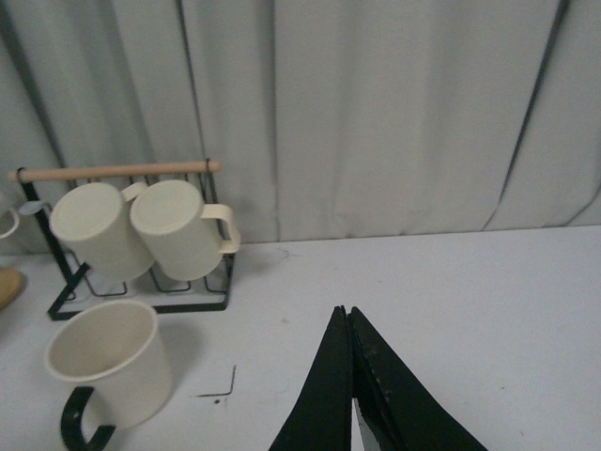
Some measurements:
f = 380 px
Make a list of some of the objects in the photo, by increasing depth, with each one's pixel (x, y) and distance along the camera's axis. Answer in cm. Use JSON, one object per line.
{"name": "cream mug", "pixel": [92, 219], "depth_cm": 38.0}
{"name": "cream mug", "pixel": [172, 218], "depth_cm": 38.4}
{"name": "cream mug", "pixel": [112, 355], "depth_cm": 38.9}
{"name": "black metal mug rack", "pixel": [205, 170], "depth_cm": 44.5}
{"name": "white curtain", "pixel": [330, 118], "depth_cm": 47.4}

